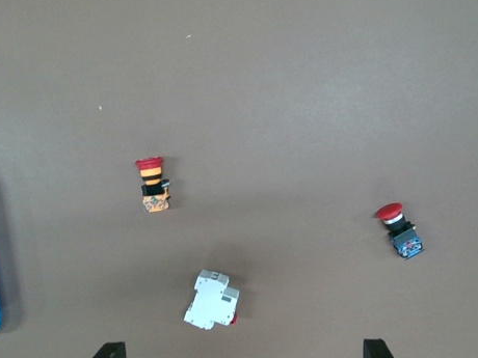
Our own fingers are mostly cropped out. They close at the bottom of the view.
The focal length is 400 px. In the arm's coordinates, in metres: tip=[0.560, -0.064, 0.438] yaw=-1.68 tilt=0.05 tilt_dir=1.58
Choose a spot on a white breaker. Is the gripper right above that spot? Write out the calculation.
White breaker: at (212, 301)
Going straight down, the gripper lands at: (276, 205)
Gap right in the picture ≈ -0.094 m
Gap up in the picture ≈ -0.136 m
Picture right, in the arm's axes = (cos(yaw), sin(yaw)) = (cos(-1.68), sin(-1.68)) = (-0.109, -0.994)
Picture up, in the arm's axes = (-sin(yaw), cos(yaw)) = (0.994, -0.109)
Move = gap right · picture right + gap up · picture up = -0.094 · (-0.109, -0.994) + (-0.136) · (0.994, -0.109) = (-0.125, 0.108) m
New position = tip + move = (0.560, -0.064) + (-0.125, 0.108) = (0.435, 0.044) m
Distance to move = √((-0.125)² + 0.108²) = 0.165 m
Lined up (within 0.02 m)? 0.165 ≥ 0.02, so no
